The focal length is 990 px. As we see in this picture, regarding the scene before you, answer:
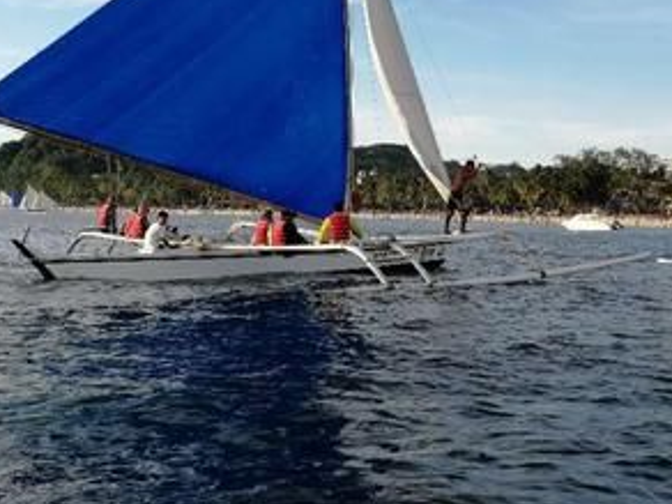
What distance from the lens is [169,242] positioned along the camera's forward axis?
32.9 meters

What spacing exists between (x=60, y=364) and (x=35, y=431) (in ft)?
18.0

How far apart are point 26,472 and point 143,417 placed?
2850 mm

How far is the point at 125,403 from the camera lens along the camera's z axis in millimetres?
15282

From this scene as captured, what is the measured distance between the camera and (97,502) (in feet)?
33.6

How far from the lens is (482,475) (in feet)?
35.8

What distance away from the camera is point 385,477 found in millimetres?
10898

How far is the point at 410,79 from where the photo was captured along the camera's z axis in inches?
1370

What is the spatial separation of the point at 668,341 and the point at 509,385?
23.4ft

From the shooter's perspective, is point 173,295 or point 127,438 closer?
point 127,438

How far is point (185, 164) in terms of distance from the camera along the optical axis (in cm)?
3005

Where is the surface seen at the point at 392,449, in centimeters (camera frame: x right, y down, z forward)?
(70, 237, 1212)

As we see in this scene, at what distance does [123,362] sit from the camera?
62.6ft

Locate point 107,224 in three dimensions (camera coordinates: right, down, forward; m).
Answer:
(-8.57, -1.11, 39.65)

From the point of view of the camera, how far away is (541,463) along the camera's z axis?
37.2 feet

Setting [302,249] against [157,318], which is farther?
[302,249]

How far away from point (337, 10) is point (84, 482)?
23.7 metres

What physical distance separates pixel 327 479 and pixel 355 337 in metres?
11.6

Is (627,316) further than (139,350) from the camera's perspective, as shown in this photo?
Yes

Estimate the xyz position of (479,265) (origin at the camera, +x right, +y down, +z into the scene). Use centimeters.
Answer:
(732, 71, 5017)

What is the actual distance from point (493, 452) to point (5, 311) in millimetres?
18926

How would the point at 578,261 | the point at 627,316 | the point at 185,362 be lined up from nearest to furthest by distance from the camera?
1. the point at 185,362
2. the point at 627,316
3. the point at 578,261

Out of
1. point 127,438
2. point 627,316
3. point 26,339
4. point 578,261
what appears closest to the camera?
point 127,438
